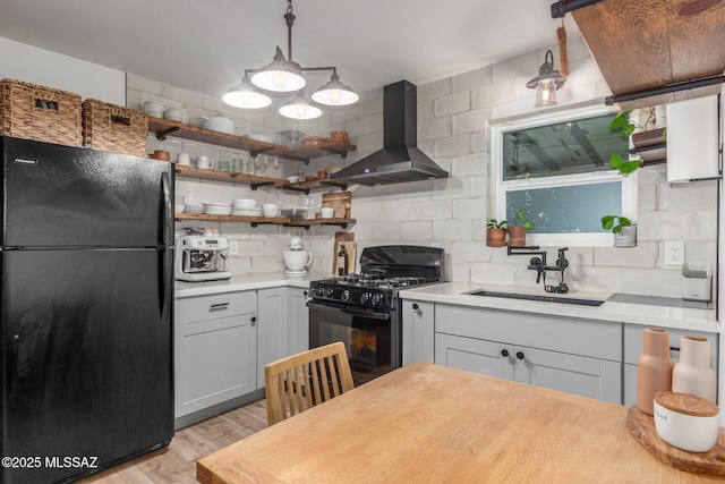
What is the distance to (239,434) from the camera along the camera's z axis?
2.56 m

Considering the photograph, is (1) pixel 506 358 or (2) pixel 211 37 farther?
(2) pixel 211 37

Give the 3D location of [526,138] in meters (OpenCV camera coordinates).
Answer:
(1.17, -0.73, 2.91)

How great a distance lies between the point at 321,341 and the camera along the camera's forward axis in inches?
112

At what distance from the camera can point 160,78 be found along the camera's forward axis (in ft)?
10.2

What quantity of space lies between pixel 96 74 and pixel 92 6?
0.82 m

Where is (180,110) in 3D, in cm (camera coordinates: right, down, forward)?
(-134, -97, 302)

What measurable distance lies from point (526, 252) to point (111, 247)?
246 centimetres

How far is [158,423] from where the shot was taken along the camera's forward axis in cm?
229

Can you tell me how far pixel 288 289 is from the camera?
321 cm

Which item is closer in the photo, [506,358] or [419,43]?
[506,358]

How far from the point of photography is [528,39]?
2529 mm

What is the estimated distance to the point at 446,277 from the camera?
309 cm

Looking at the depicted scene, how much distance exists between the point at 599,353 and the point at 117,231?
241 centimetres

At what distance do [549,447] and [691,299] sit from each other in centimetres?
168

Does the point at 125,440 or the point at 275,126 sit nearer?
the point at 125,440

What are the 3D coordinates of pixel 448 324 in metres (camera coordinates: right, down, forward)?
(0.49, 0.47, 2.32)

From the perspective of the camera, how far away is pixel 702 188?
2127mm

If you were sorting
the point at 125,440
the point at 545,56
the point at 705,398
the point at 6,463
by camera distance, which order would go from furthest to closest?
the point at 545,56
the point at 125,440
the point at 6,463
the point at 705,398

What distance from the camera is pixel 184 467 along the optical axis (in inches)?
86.3

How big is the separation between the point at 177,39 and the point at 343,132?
1505 millimetres

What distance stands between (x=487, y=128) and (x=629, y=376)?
1.84 meters

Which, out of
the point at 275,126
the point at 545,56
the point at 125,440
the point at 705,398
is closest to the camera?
the point at 705,398
